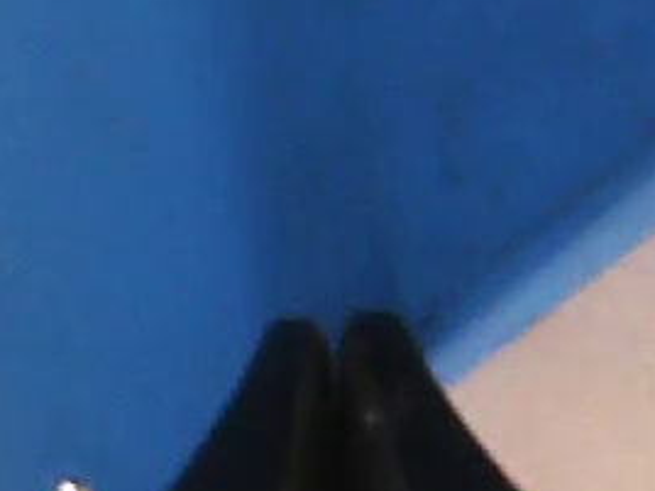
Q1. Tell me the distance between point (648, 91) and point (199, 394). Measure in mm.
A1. About 64 mm apart.

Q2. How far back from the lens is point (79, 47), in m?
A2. It's about 0.153 m away.

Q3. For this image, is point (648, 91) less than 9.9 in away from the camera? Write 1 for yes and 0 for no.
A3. 1

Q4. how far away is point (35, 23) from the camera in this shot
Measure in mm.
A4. Approximately 158 mm.

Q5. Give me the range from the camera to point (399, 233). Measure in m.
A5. I'd estimate 0.125 m.

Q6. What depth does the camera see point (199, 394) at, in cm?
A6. Close to 14.3 cm.

